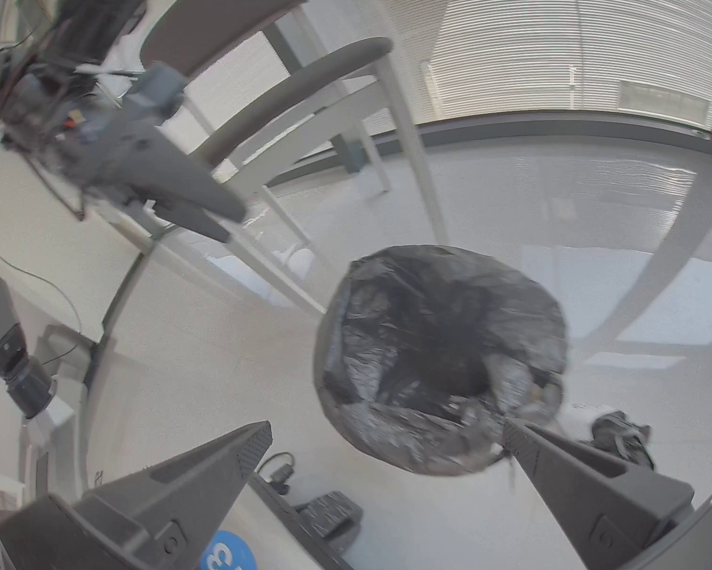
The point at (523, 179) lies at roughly 55.7 centimeters from the camera.
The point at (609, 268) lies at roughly 33.4 centimeters from the camera.
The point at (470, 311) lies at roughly 22.3 centimeters from the camera.
